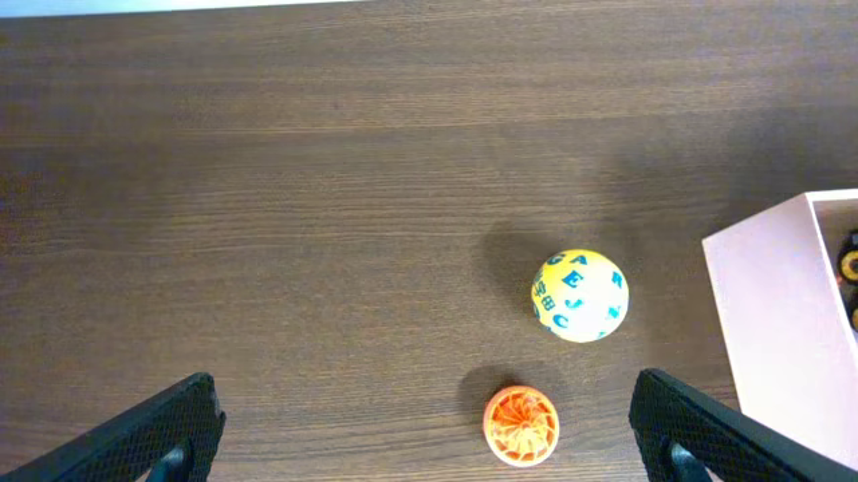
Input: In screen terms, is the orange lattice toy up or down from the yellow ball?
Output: down
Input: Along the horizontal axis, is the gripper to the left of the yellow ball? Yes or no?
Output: yes
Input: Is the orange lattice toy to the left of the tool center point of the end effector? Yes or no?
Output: no
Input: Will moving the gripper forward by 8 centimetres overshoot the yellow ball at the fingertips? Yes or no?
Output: no
